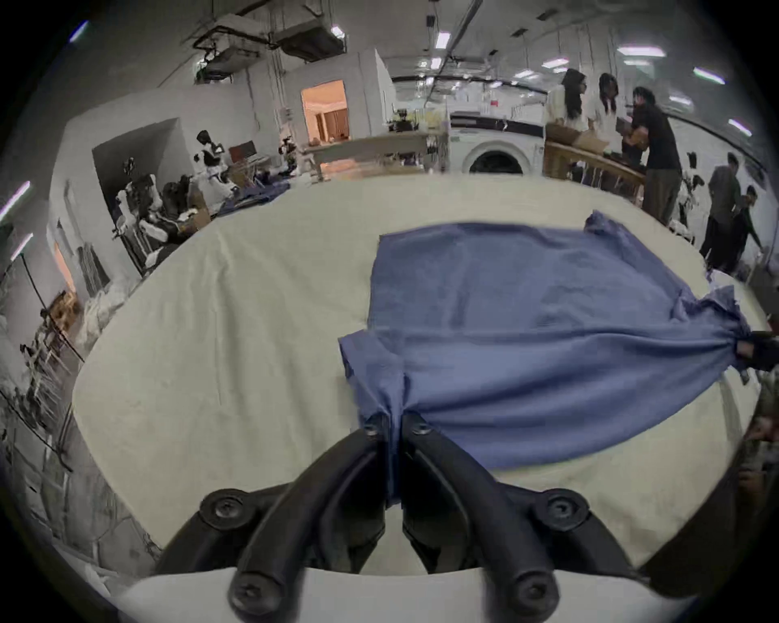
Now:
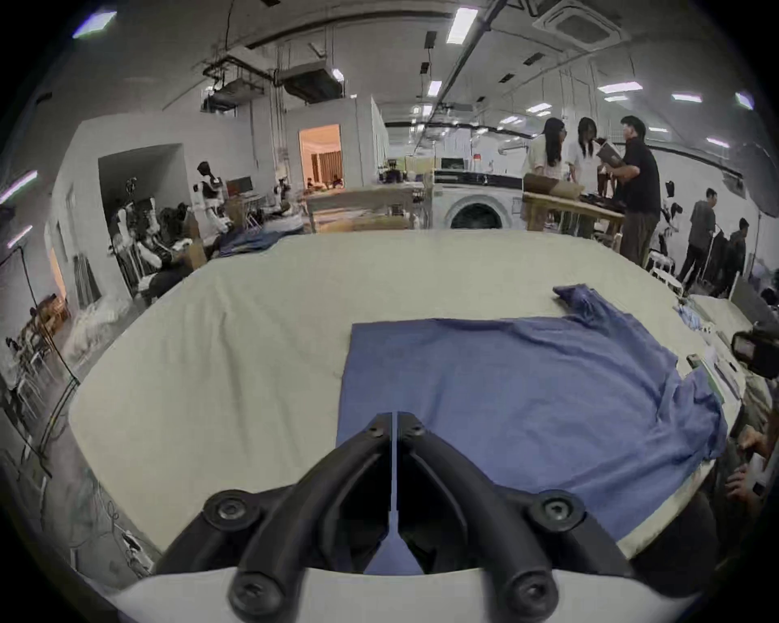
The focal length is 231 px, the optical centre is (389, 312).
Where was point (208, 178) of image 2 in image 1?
[209, 146]
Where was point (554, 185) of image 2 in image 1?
[576, 138]
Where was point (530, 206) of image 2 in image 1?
[552, 158]
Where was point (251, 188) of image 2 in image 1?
[254, 152]
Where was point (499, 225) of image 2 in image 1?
[520, 172]
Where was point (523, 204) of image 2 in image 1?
[545, 154]
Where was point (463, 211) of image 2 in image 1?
[481, 159]
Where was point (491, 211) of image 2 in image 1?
[511, 160]
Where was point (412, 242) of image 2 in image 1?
[429, 183]
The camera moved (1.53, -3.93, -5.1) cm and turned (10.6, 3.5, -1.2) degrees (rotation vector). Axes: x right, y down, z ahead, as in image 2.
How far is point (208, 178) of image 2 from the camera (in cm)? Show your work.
Same point in image 1: (209, 146)
Lens distortion: too large to triangulate
Depth ~ 228.4 cm
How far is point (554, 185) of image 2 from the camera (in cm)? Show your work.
Same point in image 1: (576, 138)
Lens distortion: too large to triangulate
Depth ~ 128.3 cm
